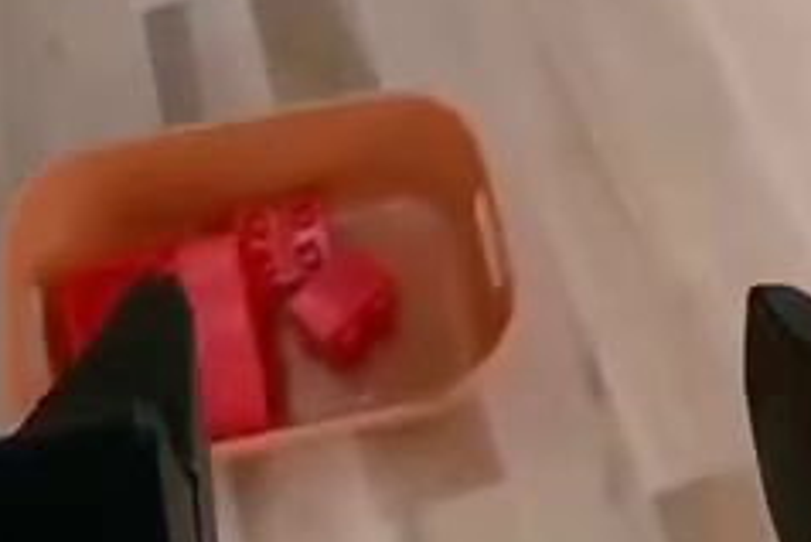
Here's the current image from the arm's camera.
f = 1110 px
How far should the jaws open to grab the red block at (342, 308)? I'd estimate 3.7 centimeters.
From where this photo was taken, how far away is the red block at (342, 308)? Estimated at 37.7 centimeters.
